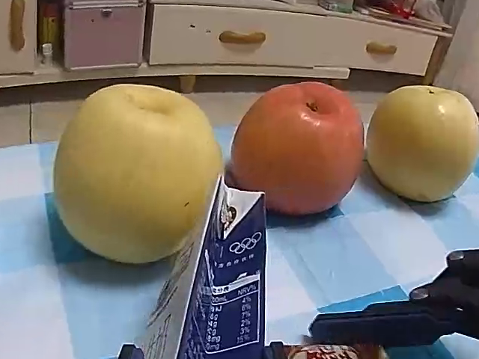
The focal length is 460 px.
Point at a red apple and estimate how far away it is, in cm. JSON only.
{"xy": [296, 146], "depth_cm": 22.6}
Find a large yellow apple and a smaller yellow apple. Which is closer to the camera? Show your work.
Large yellow apple: at (135, 176), depth ≈ 17.6 cm
Smaller yellow apple: at (423, 142), depth ≈ 25.5 cm
Compare the depths: 17.6 < 25.5
Closer to the camera: large yellow apple
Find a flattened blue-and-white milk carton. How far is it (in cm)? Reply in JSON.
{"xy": [228, 273], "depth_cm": 15.1}
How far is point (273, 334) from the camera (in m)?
0.20
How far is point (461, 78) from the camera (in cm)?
154.1
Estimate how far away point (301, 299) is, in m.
0.21
